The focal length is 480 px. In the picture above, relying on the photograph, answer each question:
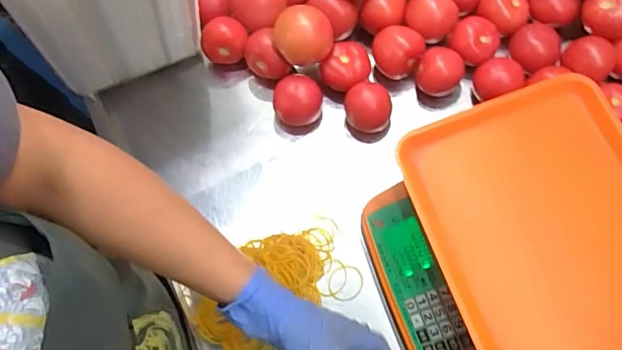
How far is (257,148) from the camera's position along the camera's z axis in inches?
25.08

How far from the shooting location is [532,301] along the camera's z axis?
0.47 m

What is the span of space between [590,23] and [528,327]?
382 millimetres

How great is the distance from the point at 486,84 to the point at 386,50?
5.22 inches

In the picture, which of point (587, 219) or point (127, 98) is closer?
point (587, 219)

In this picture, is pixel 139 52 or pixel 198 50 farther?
pixel 198 50

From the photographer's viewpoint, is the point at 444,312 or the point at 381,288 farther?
the point at 381,288

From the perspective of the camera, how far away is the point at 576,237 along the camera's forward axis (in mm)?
476

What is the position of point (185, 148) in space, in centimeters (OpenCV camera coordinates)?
(-16.0, -3.5, 62.6)

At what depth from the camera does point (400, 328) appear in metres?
0.52

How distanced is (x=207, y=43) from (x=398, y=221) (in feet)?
1.12

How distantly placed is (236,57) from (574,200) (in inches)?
17.73

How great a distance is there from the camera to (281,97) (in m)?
0.59

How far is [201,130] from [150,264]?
288 millimetres

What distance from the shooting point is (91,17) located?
499 millimetres

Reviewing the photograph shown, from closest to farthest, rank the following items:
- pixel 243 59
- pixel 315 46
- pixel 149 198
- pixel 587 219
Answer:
1. pixel 149 198
2. pixel 587 219
3. pixel 315 46
4. pixel 243 59

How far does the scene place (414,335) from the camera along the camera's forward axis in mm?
509

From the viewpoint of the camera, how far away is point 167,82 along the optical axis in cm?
67.1

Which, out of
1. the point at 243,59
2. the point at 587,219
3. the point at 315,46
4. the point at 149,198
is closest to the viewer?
the point at 149,198

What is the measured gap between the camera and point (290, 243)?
0.57 m

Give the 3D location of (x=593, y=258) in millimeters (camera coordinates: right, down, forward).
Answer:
(287, 84, 464)

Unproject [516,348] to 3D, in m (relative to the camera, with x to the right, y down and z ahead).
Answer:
(0.199, 0.167, 0.451)

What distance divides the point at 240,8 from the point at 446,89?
0.956 feet
